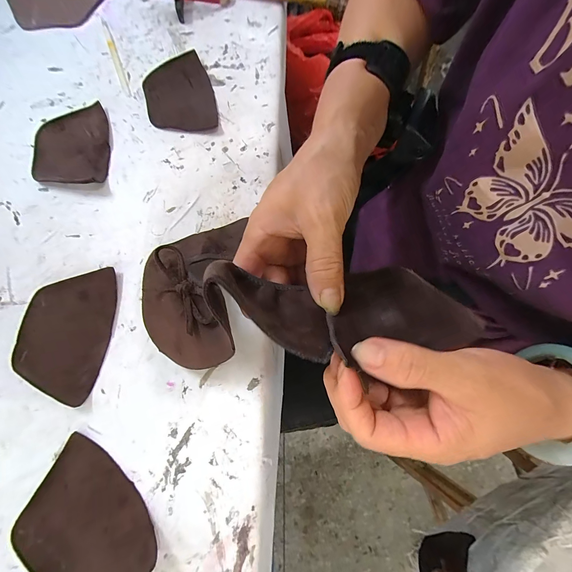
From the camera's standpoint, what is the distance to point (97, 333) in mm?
238

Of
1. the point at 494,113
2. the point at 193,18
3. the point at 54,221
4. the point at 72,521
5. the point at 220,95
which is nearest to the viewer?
the point at 494,113

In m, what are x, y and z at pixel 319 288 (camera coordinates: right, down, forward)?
(0.020, 0.001, 0.168)

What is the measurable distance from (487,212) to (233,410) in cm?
23.9

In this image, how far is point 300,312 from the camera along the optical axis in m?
0.172

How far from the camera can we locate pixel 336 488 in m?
0.816

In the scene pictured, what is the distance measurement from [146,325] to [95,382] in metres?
0.059

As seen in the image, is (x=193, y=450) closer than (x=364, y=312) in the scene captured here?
No

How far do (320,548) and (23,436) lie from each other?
34.29 inches

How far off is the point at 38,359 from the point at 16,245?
116 mm

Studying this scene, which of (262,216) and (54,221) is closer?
(262,216)

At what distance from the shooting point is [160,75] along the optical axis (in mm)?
316

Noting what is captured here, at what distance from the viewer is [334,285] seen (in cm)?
16.8

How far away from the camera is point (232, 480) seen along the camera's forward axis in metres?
0.212

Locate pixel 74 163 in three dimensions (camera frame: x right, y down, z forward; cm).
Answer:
(-21.3, -12.4, 28.4)

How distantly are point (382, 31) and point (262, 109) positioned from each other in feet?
0.443

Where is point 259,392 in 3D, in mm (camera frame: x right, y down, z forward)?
(-22, 87, 231)

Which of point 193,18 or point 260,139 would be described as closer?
point 260,139

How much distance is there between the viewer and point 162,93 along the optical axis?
0.307m

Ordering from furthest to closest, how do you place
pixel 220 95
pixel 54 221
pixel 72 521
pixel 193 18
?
pixel 193 18
pixel 220 95
pixel 54 221
pixel 72 521

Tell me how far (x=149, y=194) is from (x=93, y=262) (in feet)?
0.274

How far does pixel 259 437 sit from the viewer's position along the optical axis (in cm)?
22.2

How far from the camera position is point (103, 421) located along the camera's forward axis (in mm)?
221
